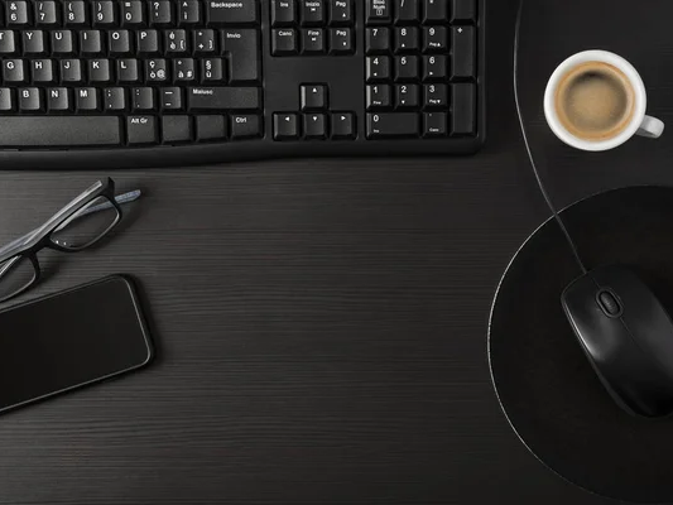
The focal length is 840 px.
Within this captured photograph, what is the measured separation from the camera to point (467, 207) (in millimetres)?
747

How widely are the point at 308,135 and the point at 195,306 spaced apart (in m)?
0.19

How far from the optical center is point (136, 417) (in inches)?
29.8

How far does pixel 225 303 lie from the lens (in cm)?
76

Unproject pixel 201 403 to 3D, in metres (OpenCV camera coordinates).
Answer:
(-0.12, 0.14, 0.76)

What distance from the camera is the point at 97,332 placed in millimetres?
757

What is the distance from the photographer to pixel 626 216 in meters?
0.73

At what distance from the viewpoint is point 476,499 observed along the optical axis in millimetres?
747

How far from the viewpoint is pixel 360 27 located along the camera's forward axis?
0.70 m

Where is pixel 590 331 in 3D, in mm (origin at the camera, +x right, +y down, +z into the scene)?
(204, 63, 668)

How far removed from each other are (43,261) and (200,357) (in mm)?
168

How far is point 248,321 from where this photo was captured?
75 centimetres

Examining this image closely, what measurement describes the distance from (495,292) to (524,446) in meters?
0.14

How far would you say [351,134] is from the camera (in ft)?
2.34

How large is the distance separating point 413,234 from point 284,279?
123 mm

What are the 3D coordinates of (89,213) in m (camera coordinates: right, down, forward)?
(-0.22, -0.03, 0.76)

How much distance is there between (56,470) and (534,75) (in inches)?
22.0

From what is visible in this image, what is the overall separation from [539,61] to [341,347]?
12.3 inches
